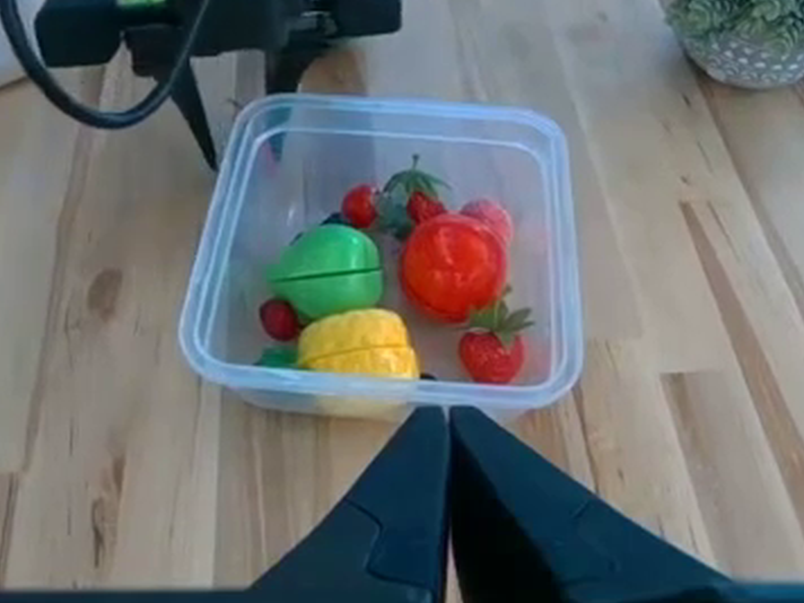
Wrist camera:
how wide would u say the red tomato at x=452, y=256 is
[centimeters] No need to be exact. 5 cm
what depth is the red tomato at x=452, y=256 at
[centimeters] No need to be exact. 36 cm
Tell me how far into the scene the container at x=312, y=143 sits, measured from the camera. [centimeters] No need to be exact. 40 cm
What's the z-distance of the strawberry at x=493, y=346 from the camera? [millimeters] 357 mm
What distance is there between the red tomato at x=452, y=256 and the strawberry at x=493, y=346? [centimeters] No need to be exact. 5 cm
